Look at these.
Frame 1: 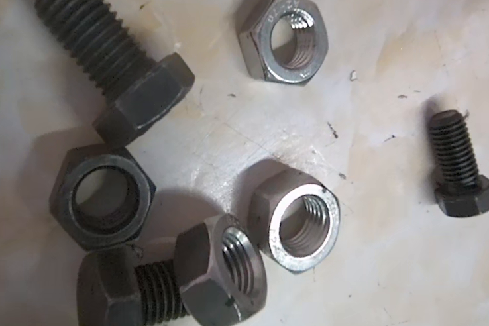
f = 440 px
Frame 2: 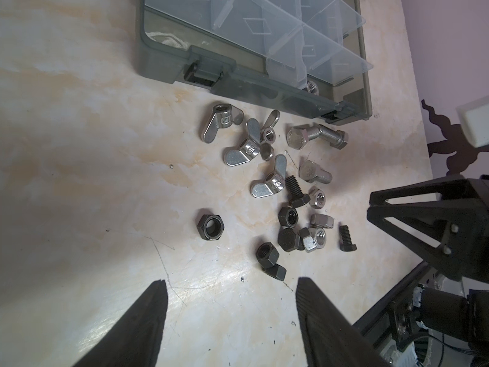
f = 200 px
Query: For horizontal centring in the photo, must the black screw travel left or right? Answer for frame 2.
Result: Left.
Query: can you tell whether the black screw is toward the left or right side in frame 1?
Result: Left.
